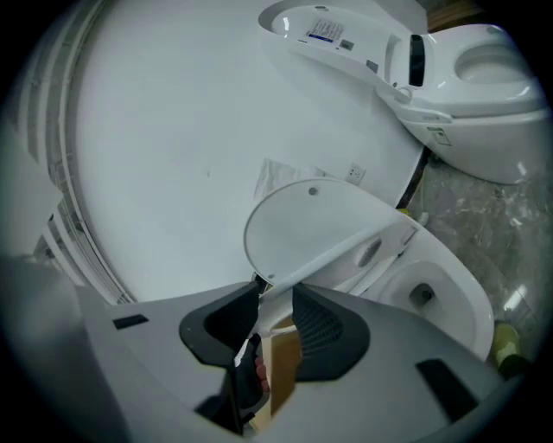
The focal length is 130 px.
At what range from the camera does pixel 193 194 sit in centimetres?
54.3

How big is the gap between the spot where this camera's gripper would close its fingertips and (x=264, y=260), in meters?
0.238

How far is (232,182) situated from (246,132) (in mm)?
208

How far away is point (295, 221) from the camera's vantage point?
0.903ft

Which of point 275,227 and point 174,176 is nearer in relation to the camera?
point 275,227

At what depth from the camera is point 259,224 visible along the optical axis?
0.942 ft

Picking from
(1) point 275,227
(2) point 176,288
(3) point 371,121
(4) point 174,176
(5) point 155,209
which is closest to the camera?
(1) point 275,227

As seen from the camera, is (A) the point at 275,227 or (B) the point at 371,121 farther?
(B) the point at 371,121

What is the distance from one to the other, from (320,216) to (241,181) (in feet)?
1.258

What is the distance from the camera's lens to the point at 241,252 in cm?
70.4

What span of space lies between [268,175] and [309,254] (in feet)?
0.696

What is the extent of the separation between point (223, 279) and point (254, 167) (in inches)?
30.29

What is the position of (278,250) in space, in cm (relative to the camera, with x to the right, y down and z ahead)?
(0.5, 7.5, 31.7)

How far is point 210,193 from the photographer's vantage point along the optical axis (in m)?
0.543

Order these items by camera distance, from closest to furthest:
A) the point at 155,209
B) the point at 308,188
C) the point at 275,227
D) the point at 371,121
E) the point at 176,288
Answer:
the point at 308,188 → the point at 275,227 → the point at 371,121 → the point at 155,209 → the point at 176,288

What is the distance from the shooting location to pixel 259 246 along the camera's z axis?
31.5 centimetres

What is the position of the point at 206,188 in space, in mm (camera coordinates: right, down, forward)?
(-311, -143, 532)

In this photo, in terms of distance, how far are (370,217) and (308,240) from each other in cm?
14.8

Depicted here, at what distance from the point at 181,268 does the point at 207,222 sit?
524 millimetres

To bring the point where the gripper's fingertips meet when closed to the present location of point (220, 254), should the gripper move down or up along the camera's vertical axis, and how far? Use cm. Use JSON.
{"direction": "down", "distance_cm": 15.0}

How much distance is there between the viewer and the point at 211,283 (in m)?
0.860

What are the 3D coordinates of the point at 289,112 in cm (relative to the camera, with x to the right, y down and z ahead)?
(4.5, -39.5, 39.6)

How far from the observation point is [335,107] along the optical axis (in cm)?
37.9

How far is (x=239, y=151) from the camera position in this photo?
46.5 centimetres

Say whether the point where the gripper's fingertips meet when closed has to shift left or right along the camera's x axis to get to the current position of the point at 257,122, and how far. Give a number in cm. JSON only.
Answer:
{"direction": "left", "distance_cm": 6.5}

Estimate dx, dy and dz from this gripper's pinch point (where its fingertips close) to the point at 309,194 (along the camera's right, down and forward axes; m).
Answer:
(0.071, -0.104, 0.140)
